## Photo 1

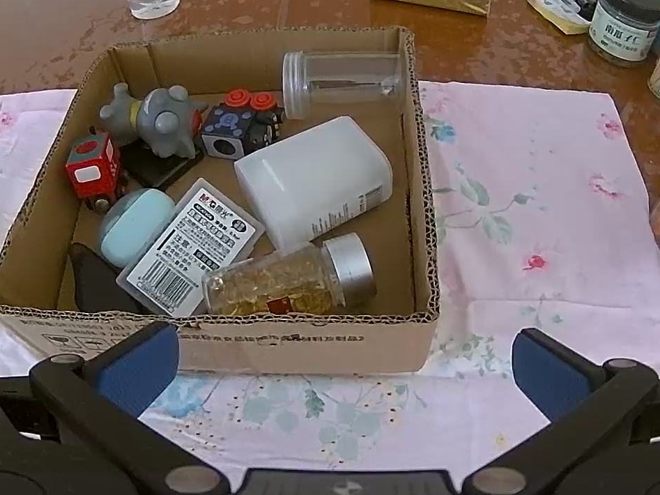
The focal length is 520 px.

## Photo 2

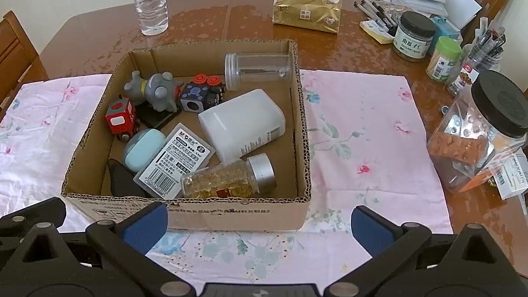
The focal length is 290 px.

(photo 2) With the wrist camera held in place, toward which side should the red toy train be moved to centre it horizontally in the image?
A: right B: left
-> A
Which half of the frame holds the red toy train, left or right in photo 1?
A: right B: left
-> B
